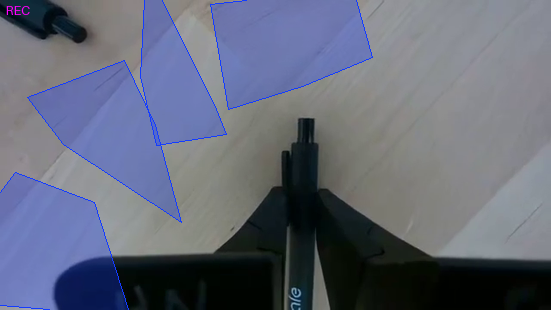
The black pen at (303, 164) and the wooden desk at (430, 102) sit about 5.5 cm from each other.
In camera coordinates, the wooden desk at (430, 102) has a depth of 10.5 cm.
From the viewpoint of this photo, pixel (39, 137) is 10.2 cm away.
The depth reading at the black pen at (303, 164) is 9.7 cm.
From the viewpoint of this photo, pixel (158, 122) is 10.2 cm away.
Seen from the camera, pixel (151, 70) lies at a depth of 10.0 cm.
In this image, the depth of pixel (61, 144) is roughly 10.2 cm.
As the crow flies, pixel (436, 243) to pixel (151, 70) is 12.9 cm.
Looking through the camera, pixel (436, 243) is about 11.2 cm away.
